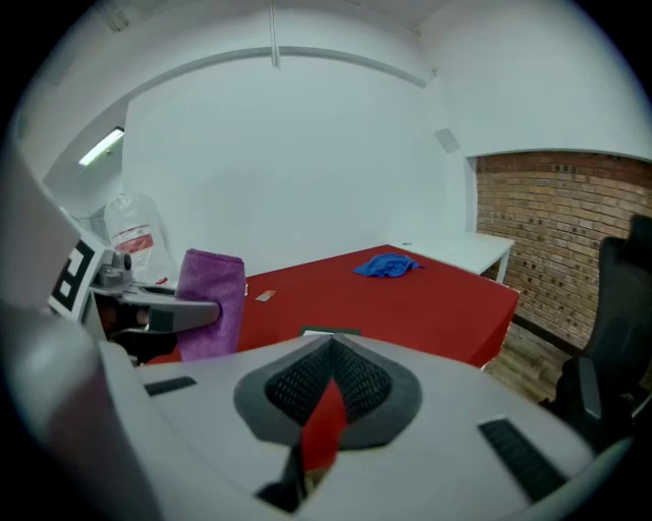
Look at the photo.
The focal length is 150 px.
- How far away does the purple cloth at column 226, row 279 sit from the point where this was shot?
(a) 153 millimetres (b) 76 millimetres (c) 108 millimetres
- (a)
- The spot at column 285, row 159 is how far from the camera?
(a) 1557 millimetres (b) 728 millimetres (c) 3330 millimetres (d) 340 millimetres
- (b)
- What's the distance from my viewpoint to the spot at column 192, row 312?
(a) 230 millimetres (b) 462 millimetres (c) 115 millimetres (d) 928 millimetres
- (c)
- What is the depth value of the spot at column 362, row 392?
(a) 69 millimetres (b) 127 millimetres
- (a)
